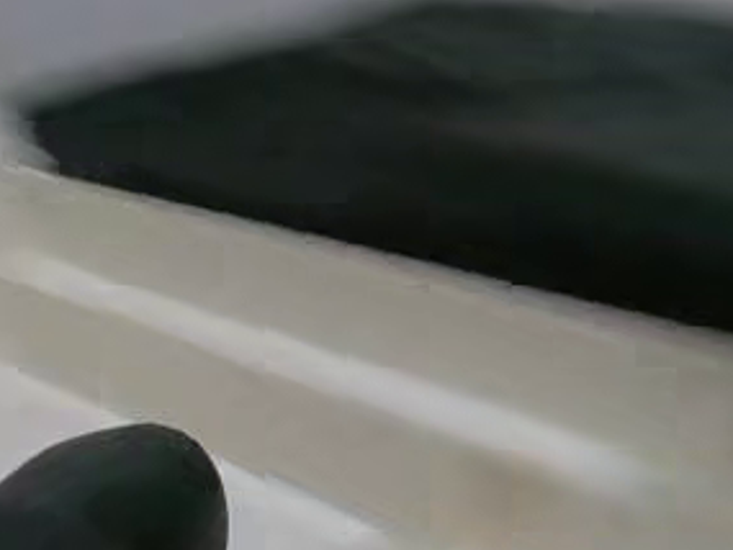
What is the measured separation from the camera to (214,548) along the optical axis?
0.098 m

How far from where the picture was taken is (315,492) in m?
0.229

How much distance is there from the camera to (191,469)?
3.81 inches

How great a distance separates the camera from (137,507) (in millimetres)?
81
